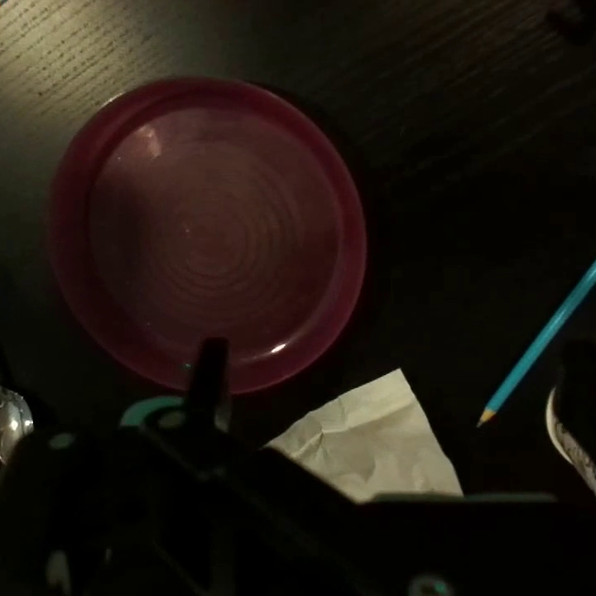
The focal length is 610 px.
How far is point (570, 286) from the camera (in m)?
0.338
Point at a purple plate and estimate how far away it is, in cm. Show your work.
Pixel: (209, 233)
Edge pixels: (49, 226), (366, 244)
Apparent size = √((366 - 49)² + (244 - 226)²) = 318 px
True size ≈ 18.7 cm
Distance from the camera = focal length · true size / apparent size = 610 · 18.7 / 318 = 35.9 cm
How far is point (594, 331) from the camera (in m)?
0.344
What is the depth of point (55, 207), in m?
0.358
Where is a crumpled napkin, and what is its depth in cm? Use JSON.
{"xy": [379, 439], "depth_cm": 38.2}
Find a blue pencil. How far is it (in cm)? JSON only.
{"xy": [577, 299], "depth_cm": 33.7}
